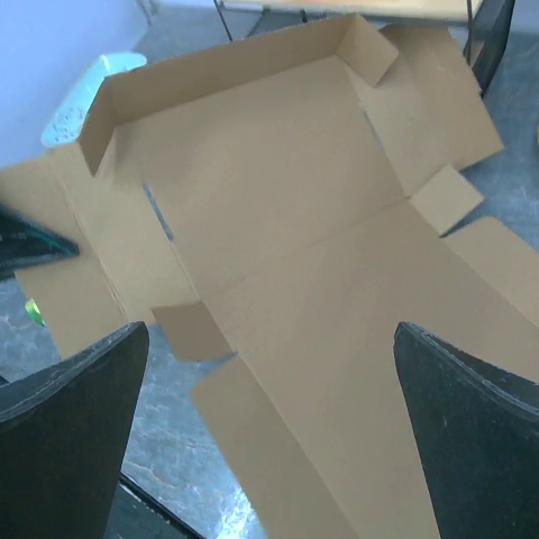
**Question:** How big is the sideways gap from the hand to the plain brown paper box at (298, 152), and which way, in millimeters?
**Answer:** 27mm right

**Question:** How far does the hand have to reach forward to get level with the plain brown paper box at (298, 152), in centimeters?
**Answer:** about 30.1cm

